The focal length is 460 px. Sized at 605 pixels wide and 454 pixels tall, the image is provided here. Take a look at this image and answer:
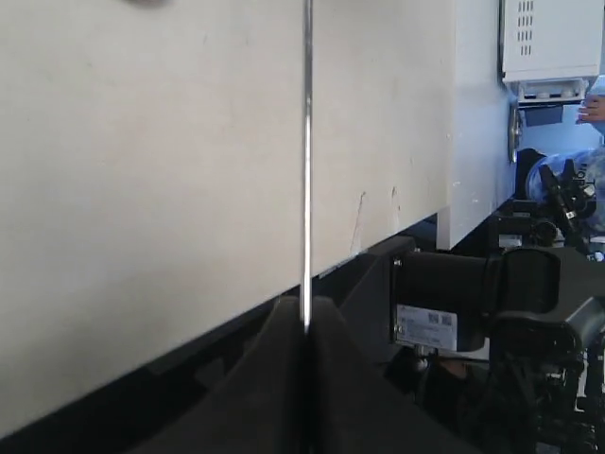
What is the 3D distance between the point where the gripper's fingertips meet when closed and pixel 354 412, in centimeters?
5.1

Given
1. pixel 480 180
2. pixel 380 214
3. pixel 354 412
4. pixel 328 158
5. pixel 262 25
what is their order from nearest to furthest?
pixel 354 412
pixel 262 25
pixel 328 158
pixel 380 214
pixel 480 180

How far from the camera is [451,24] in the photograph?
2.685 ft

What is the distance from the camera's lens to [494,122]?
1.384 metres

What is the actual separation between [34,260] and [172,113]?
95 millimetres

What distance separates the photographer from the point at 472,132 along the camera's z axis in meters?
1.041

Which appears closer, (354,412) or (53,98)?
(354,412)

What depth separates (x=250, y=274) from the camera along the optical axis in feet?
0.974

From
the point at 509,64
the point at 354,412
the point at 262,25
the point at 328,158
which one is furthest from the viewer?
the point at 509,64

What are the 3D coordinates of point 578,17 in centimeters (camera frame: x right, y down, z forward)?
(76.3, -51.9, 129.4)

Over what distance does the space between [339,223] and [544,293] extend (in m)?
0.196

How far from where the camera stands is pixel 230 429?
0.063 meters

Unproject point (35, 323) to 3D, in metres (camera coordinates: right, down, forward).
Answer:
(-0.098, 0.043, 0.174)

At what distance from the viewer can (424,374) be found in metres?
0.506

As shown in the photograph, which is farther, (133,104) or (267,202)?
(267,202)

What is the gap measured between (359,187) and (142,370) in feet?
0.955

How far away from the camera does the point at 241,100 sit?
0.928 feet

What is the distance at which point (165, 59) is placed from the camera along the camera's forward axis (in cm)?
22.8

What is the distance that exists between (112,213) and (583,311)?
15.38 inches

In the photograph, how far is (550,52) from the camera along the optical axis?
1.340m

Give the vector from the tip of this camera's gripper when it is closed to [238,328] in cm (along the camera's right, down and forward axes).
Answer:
(-4.0, 4.4, 16.8)

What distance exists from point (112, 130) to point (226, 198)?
85 millimetres

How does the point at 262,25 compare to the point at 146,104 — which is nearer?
the point at 146,104

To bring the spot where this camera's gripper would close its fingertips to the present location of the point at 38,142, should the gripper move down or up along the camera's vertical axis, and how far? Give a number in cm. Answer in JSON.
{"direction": "up", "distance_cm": 5.5}

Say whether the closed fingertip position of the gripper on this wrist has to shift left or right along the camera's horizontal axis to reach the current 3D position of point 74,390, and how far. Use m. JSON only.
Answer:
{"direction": "left", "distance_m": 0.093}

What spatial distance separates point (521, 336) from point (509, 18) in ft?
4.020

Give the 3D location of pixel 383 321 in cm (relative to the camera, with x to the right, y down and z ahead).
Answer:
(8.6, 12.0, 48.6)
